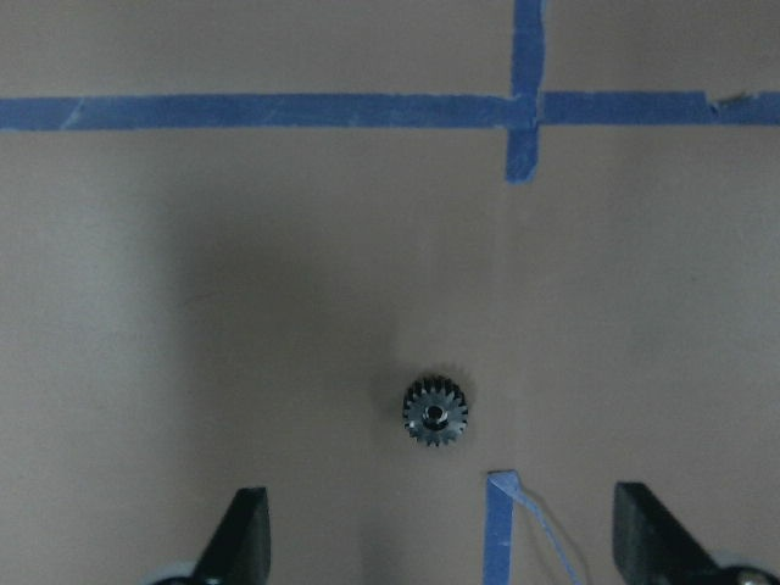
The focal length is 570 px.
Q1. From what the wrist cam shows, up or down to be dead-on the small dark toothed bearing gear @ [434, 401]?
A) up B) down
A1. A

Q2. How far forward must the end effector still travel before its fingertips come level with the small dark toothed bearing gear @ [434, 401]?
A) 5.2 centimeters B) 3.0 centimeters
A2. B

